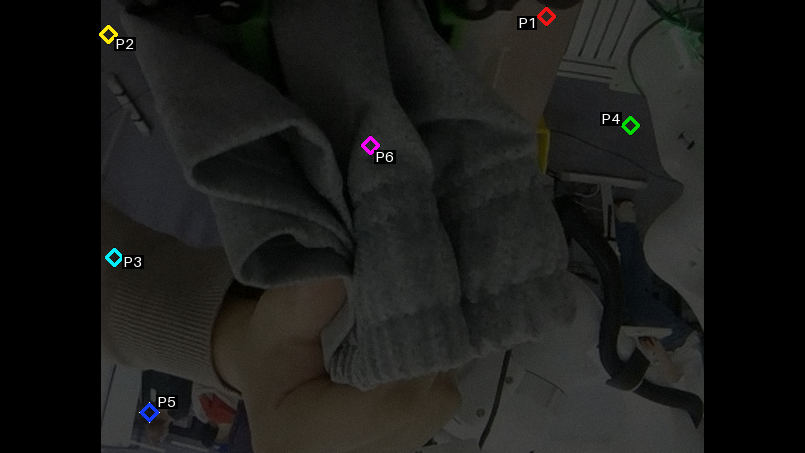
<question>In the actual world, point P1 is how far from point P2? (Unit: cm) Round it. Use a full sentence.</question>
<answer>The distance separating point P1 and point P2 is roughly 190 centimeters.</answer>
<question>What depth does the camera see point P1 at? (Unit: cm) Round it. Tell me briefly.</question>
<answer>Measured from the camera, point P1 is 62 centimeters away.</answer>
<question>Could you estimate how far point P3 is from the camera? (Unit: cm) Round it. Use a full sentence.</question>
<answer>The camera sees point P3 at a depth of 25 centimeters.</answer>
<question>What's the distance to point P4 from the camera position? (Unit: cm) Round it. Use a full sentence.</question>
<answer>Point P4 has a depth from the camera of 215 centimeters.</answer>
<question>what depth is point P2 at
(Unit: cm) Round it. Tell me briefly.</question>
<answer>Point P2 sits 179 centimeters from the camera.</answer>
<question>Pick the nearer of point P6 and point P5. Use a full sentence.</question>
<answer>In this photo, of point P6 and point P5, the one closer to the camera is point P6.</answer>
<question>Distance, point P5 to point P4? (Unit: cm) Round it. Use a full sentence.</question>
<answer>The distance separating point P5 and point P4 is roughly 419 centimeters.</answer>
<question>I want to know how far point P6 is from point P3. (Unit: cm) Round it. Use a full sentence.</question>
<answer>The Euclidean distance from point P6 to point P3 measures 21 centimeters.</answer>
